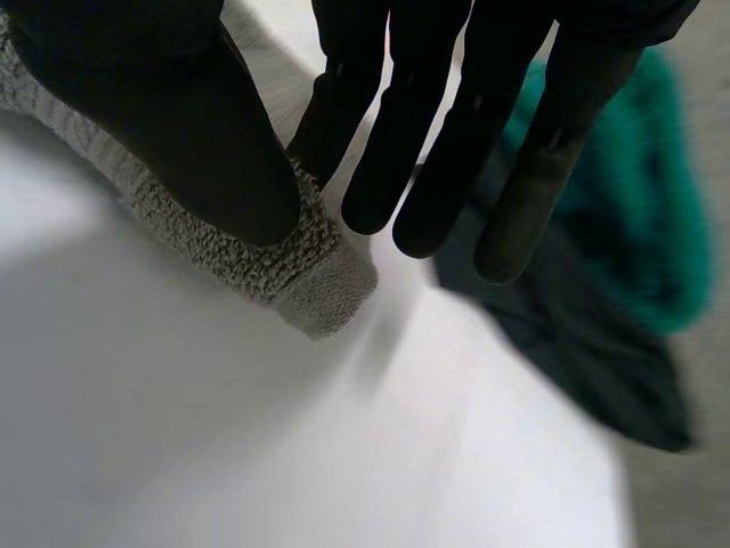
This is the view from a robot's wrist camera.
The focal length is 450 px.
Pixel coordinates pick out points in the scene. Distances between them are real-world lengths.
* **distance point (145,401) to point (381,448):** 0.09 m
* **foreground pick, point (381,448) vs point (145,401):** point (145,401)
* **camera range to point (463,341):** 0.24 m
